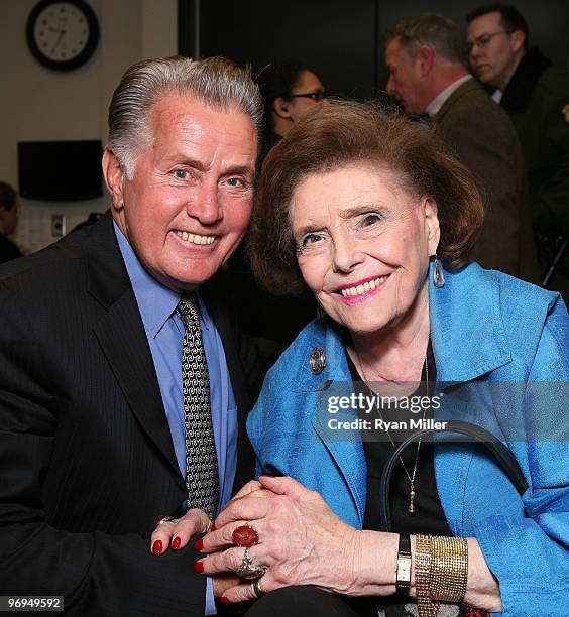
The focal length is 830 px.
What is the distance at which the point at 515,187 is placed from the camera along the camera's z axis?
10.8 ft

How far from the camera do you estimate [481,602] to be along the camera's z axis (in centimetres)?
152

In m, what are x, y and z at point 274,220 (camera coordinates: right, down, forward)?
(-0.02, -0.21, 1.96)

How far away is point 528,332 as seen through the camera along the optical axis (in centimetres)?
165

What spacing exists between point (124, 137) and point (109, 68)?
4243 millimetres

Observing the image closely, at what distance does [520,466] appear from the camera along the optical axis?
1603 mm

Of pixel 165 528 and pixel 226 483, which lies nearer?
pixel 165 528

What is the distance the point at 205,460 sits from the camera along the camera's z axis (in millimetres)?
1861

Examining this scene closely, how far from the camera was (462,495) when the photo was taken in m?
1.64

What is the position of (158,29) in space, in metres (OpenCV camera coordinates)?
(-0.83, -1.85, 5.52)

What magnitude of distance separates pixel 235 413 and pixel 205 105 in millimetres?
738

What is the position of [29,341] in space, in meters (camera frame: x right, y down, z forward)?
(-0.50, 0.06, 1.62)

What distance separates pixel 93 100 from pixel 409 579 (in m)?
5.06

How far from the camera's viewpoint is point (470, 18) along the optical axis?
4.28 metres

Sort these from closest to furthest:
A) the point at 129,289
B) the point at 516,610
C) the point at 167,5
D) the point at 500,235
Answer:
1. the point at 516,610
2. the point at 129,289
3. the point at 500,235
4. the point at 167,5

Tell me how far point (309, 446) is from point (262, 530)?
0.28 meters

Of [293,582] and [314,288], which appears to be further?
[314,288]

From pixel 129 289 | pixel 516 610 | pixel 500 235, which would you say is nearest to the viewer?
pixel 516 610

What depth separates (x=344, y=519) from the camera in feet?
5.76

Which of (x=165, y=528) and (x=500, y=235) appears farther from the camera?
(x=500, y=235)

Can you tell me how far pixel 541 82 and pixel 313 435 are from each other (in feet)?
9.28

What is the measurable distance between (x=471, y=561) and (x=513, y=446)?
0.78ft

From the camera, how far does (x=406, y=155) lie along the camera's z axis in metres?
1.79
